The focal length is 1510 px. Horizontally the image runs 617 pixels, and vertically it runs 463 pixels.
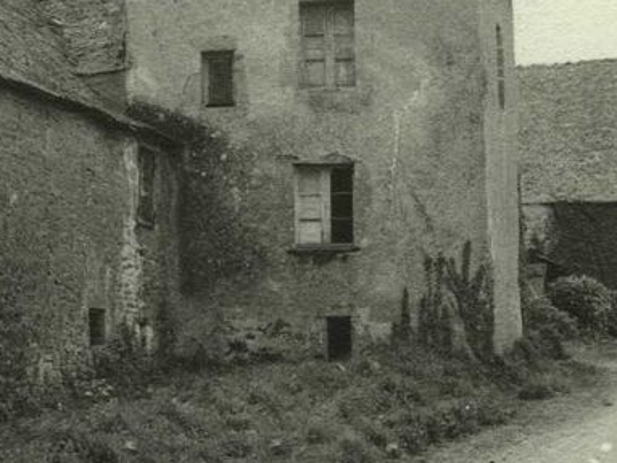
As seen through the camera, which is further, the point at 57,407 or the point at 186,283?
the point at 186,283

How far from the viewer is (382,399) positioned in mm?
18982

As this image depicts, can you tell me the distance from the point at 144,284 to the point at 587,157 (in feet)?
70.7

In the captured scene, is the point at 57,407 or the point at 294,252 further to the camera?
the point at 294,252

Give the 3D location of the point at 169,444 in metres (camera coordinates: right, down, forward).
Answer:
(-1.38, 2.11, 15.17)

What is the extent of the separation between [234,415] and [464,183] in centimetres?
672

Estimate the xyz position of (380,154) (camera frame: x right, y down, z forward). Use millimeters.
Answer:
(1074, -1157, 22702)

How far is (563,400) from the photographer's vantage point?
21.9m

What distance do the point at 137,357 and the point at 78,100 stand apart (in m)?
4.08

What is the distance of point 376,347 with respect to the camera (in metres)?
22.2

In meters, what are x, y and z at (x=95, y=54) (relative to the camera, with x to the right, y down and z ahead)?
(-3.35, -2.79, 23.57)

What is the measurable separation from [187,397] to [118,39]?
7412mm

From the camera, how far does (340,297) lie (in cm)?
2273

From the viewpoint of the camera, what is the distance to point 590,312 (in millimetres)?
36429

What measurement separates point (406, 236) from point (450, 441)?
5.15 m

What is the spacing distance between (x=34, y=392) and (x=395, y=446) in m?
4.46

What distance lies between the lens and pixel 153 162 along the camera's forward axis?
22.5 metres

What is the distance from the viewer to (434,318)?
22388mm

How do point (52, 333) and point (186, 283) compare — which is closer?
point (52, 333)

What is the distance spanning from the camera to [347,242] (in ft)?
75.0

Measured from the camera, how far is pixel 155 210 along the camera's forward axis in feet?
73.2
